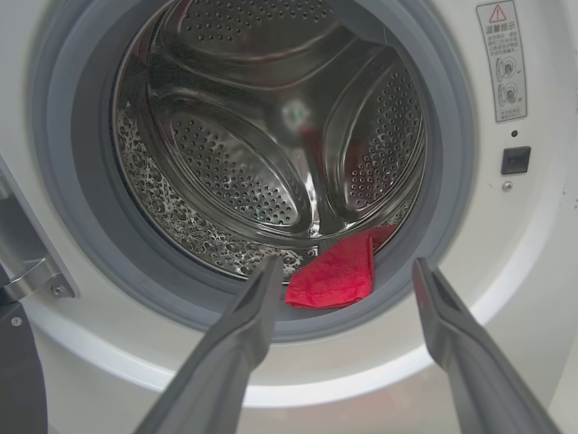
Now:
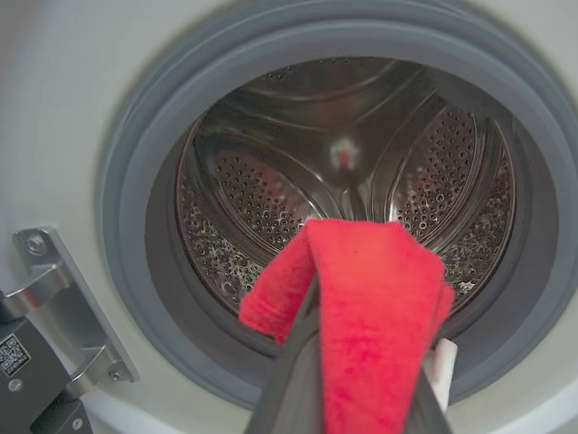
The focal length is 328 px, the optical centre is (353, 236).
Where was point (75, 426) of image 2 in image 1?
[14, 323]
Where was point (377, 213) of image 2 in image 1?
[332, 173]
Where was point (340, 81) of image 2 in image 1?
[289, 41]
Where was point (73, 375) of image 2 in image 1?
[12, 278]
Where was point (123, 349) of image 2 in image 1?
[61, 262]
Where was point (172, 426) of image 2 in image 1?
[114, 345]
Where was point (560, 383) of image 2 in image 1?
[469, 294]
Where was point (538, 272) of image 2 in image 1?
[438, 184]
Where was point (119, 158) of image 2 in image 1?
[47, 69]
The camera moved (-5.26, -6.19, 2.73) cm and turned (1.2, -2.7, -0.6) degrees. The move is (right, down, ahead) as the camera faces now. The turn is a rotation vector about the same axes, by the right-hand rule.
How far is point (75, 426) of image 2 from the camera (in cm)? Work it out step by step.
Match in image 1: (14, 323)
Lens distortion: too large to triangulate
Depth: about 22.1 cm
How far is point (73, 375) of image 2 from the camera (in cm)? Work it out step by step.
Match in image 1: (12, 278)
Lens distortion: too large to triangulate
Depth: about 22.8 cm
